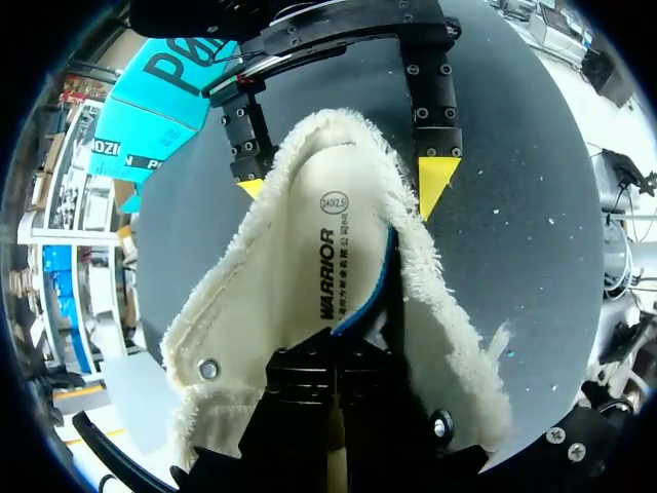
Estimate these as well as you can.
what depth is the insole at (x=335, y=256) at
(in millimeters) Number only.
100
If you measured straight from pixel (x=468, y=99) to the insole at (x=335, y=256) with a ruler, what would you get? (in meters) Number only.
0.144
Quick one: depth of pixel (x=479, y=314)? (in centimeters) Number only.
10.2
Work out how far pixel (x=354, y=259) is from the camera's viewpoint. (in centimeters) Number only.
9.8
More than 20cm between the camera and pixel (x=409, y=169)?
No.
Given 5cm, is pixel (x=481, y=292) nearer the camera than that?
No.
